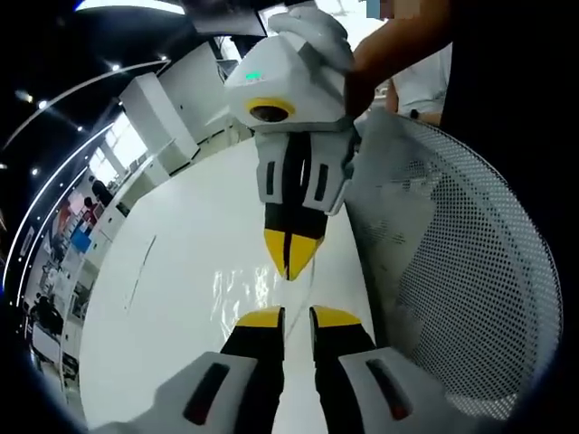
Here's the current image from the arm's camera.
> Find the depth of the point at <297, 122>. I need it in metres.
I'd estimate 0.114 metres.
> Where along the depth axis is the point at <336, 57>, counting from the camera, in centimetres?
Close to 8.1 centimetres.
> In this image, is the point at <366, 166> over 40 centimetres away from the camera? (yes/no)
no
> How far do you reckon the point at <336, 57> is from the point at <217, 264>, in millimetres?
360 millimetres
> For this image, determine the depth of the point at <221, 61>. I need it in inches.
About 23.2 inches.
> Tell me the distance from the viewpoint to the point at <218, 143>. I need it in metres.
It's about 3.807 metres away.
